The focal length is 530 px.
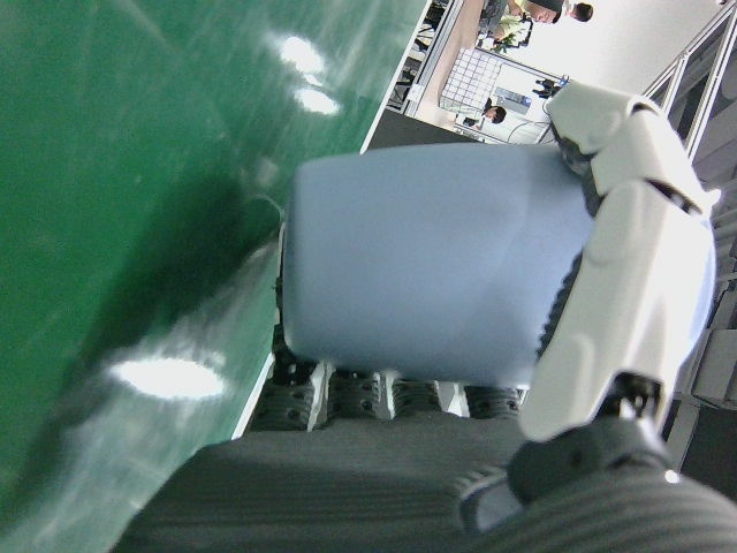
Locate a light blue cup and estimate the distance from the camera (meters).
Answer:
[426,265], 0.127 meters

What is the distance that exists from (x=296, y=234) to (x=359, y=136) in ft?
0.477

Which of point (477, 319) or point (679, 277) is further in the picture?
point (477, 319)

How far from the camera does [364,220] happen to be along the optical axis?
0.129m

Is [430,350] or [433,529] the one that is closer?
[433,529]

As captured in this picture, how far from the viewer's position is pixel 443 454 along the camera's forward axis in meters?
0.088

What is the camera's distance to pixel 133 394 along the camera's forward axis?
0.429 ft

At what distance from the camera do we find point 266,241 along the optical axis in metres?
0.182

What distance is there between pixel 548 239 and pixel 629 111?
3.5 centimetres

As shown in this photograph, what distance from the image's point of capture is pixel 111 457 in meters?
0.134

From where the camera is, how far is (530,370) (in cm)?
13.7

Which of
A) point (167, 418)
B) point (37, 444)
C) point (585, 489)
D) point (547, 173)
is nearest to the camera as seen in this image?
point (585, 489)

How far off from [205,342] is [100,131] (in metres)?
0.098

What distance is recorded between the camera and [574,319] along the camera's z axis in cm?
8.4

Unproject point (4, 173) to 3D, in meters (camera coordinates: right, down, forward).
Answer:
(-0.043, -0.013, 0.063)

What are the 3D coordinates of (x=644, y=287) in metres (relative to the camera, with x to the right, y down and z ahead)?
(0.040, 0.001, 0.079)

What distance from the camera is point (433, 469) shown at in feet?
0.271
